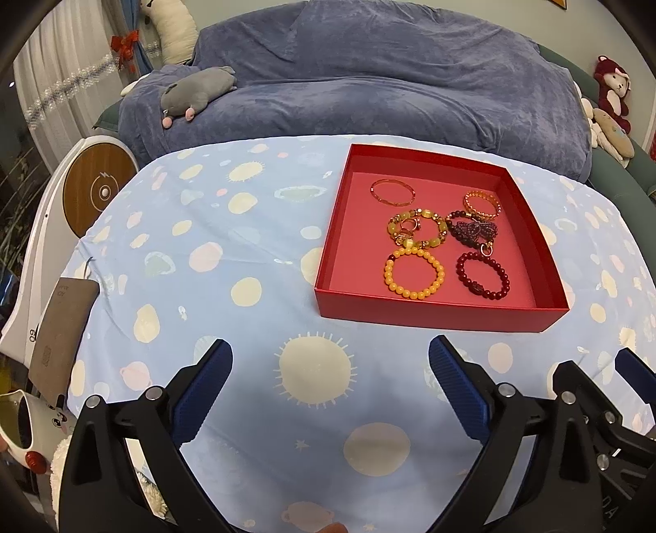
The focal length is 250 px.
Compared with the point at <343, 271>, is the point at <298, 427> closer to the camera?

yes

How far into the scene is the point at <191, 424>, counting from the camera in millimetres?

60 mm

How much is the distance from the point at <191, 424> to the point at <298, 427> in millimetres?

134 mm

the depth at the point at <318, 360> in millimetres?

203 mm

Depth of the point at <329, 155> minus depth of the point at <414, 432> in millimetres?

247 mm

